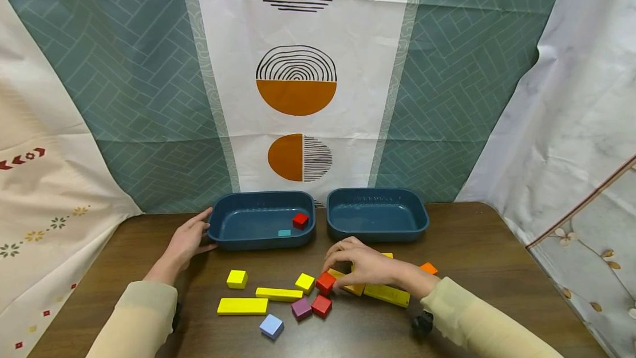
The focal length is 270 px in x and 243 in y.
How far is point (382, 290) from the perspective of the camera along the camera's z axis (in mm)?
530

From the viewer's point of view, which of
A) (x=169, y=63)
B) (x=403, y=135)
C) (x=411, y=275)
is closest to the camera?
(x=411, y=275)

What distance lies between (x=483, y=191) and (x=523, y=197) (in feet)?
0.394

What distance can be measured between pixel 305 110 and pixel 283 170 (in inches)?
6.94

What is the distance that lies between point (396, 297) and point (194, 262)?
44.3 cm

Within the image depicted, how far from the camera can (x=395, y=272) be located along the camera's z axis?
1.476ft

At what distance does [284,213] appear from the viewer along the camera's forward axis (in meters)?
0.724

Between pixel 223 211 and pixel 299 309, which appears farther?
pixel 223 211

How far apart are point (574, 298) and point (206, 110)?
838 millimetres

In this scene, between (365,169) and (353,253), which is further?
(365,169)

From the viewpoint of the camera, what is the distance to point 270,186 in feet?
2.301

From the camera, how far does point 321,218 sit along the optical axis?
2.366 ft

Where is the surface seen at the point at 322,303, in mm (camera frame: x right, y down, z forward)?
(10, 262, 501)

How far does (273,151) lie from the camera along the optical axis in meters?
0.640

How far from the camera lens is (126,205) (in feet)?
2.219

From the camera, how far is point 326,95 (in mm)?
551

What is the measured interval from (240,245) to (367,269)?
1.017 feet

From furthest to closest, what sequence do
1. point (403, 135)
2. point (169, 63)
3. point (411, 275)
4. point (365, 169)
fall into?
point (365, 169) > point (403, 135) > point (169, 63) > point (411, 275)

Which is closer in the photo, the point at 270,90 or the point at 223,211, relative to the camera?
the point at 270,90

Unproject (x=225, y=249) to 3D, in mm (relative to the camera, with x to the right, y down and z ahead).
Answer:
(-214, 184, 640)

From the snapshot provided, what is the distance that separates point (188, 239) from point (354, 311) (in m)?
0.363

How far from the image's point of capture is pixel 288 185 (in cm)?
70.6

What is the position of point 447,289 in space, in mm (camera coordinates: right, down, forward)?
(200, 189, 399)
